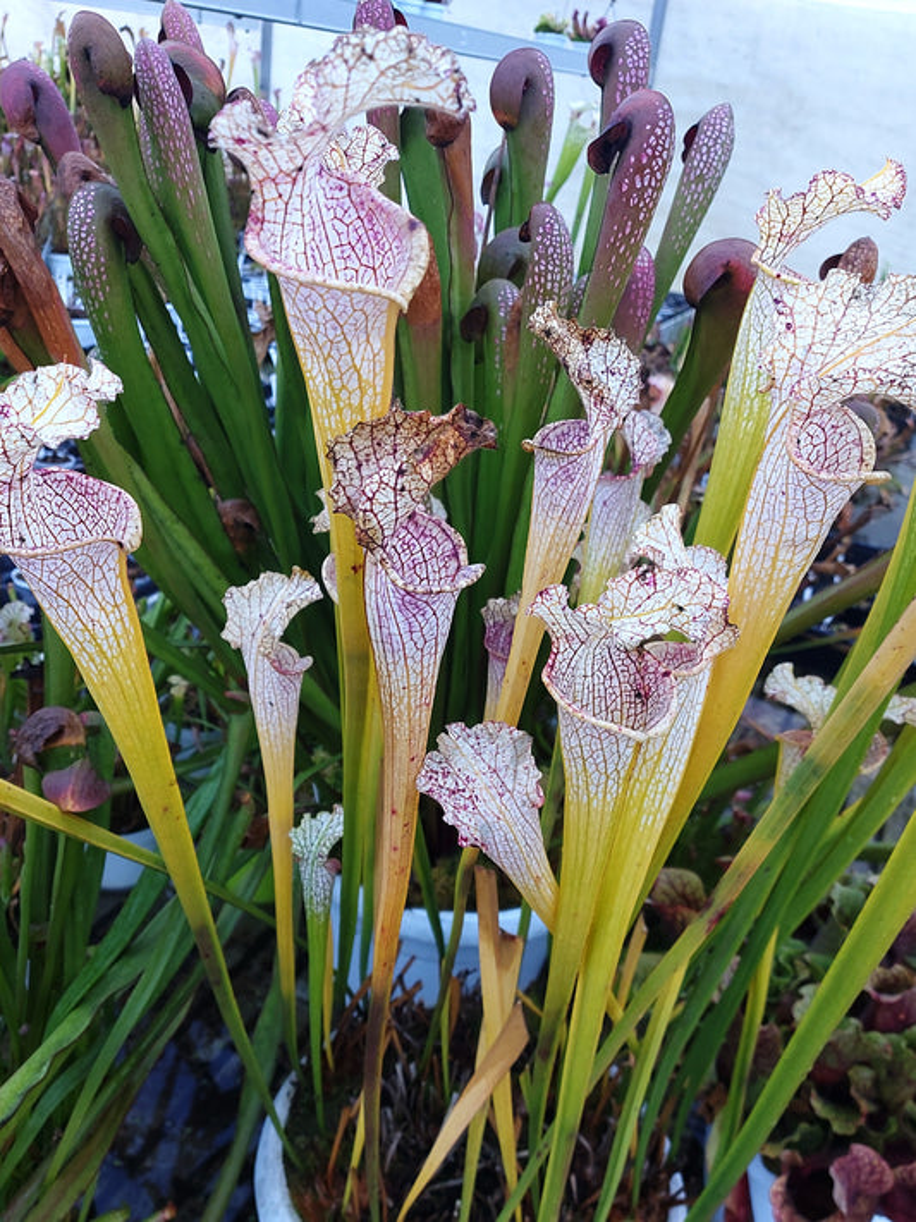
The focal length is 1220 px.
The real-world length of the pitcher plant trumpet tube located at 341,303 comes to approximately 389mm.
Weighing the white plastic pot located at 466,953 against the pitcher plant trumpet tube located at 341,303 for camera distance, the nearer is the pitcher plant trumpet tube.
